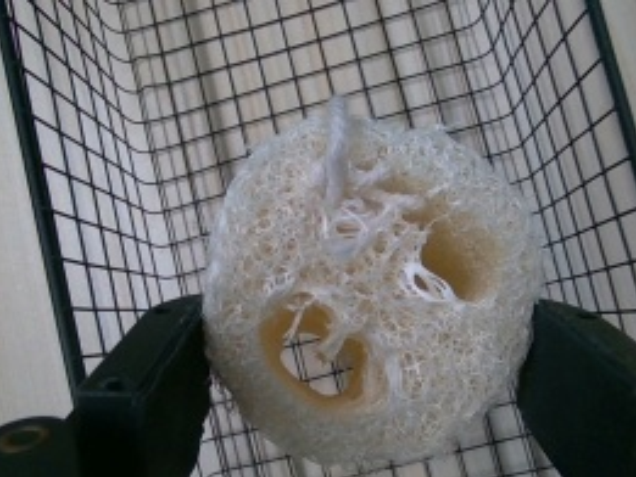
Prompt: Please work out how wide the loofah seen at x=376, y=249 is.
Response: Width-wise, the loofah seen at x=376, y=249 comes in at 5.6 centimetres.

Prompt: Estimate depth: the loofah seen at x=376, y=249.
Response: The range from the camera to the loofah seen at x=376, y=249 is 8.6 centimetres.

